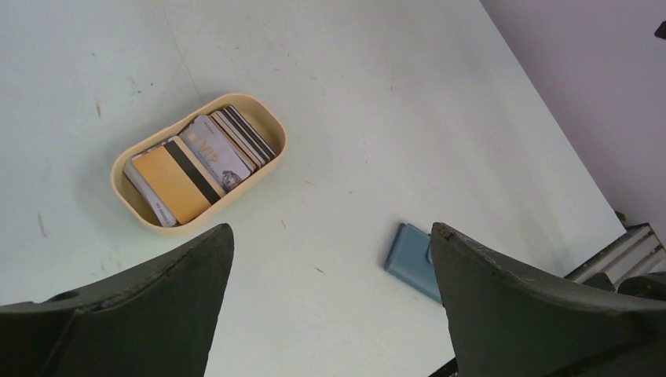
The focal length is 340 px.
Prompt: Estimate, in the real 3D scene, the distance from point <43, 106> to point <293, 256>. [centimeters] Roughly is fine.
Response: 32 centimeters

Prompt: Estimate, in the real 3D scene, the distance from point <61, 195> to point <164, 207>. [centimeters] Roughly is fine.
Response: 11 centimeters

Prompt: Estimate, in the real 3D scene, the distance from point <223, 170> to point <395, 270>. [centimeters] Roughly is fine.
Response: 24 centimeters

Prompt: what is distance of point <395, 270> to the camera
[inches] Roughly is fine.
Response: 17 inches

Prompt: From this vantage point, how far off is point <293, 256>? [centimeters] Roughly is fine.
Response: 40 centimeters

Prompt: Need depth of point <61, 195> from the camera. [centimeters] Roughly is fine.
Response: 34 centimeters

